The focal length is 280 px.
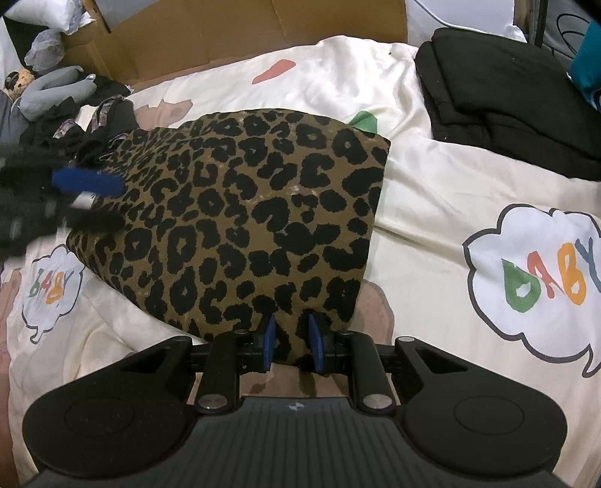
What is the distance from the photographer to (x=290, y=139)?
21.7cm

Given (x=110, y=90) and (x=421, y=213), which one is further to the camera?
(x=110, y=90)

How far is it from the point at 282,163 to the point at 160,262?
12.5 centimetres

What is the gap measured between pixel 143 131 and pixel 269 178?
28.4cm

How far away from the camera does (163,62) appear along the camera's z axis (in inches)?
22.90

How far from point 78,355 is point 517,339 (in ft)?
1.26

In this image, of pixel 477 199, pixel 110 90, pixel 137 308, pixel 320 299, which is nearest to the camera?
pixel 320 299

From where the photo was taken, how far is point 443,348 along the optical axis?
0.15 meters

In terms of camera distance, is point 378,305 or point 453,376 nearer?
point 453,376

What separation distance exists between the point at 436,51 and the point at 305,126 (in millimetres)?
257

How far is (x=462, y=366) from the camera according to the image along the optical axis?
67mm

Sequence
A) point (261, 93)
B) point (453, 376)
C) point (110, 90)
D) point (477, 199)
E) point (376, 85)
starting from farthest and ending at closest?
point (110, 90)
point (261, 93)
point (376, 85)
point (477, 199)
point (453, 376)

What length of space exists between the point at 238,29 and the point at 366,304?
2.059 feet

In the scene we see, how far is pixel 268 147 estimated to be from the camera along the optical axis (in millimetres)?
219

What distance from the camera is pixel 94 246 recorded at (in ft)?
0.76

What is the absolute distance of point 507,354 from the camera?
0.454 ft

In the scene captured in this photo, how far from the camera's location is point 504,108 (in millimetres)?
191

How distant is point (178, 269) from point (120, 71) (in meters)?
0.91

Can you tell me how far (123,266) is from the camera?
0.706ft

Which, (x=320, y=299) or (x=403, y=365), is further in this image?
(x=320, y=299)

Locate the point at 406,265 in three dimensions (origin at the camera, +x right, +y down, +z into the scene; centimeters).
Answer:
(7.5, 0.7, 18.7)

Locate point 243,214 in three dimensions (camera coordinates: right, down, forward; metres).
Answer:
(-0.042, -0.031, 0.204)

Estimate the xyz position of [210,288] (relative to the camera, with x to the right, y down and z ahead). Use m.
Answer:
(-0.061, 0.023, 0.185)
